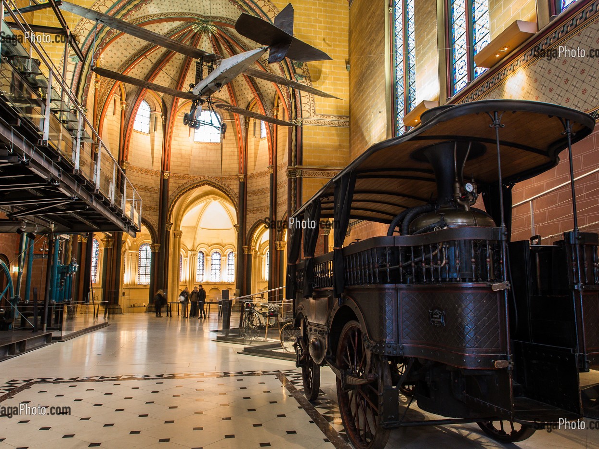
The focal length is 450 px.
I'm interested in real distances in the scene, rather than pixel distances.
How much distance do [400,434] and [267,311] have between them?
7.16 metres

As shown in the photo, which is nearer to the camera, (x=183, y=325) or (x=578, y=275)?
(x=578, y=275)

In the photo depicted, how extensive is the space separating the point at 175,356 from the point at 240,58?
313 inches

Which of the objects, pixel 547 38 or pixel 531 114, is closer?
pixel 531 114

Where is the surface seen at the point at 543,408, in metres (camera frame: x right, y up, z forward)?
(1.61, -1.21, 2.97)

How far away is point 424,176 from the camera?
4.37 m

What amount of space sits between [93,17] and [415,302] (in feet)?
38.3

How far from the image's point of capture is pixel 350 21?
1840cm

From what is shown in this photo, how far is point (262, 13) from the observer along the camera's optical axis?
18.1 m

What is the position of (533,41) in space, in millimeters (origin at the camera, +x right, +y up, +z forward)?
(3864, 3018, 7425)

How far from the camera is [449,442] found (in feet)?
12.6

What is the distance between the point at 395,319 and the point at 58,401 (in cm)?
430

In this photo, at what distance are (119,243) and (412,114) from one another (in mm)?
18268

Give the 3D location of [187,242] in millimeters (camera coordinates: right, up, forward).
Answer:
(-8091, -1324, 32668)

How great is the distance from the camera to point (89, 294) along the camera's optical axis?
2317cm

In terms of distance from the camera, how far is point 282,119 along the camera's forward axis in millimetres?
24162

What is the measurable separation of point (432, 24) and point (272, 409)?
985 cm

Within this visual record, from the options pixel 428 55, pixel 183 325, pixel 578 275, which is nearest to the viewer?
pixel 578 275

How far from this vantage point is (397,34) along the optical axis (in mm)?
13906

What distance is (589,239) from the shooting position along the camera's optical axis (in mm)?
2937

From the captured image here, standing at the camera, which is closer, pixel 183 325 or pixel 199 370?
pixel 199 370

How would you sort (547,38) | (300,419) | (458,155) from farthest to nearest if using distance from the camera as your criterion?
(547,38) > (300,419) > (458,155)

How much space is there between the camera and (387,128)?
13978mm
